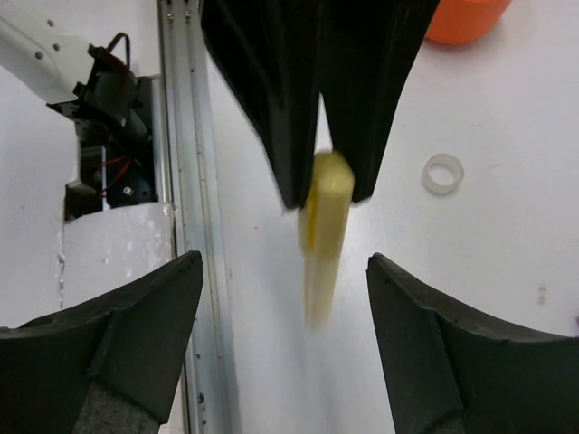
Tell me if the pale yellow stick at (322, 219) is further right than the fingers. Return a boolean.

True

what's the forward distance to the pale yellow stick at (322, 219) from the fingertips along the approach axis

About 0.6 centimetres, forward only.

